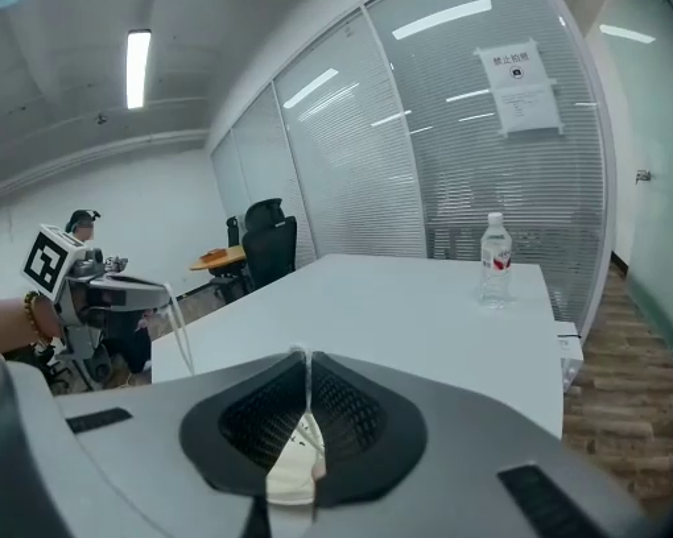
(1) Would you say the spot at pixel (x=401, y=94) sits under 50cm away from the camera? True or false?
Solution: false
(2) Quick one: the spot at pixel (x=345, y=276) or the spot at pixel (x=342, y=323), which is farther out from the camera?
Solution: spot at pixel (x=345, y=276)
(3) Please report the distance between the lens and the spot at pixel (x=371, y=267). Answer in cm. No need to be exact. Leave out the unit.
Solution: 86
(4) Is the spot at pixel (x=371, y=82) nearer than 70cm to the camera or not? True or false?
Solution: false
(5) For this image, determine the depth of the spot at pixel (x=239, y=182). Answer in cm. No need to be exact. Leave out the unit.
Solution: 248
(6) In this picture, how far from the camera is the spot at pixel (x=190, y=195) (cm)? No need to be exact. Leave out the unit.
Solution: 275
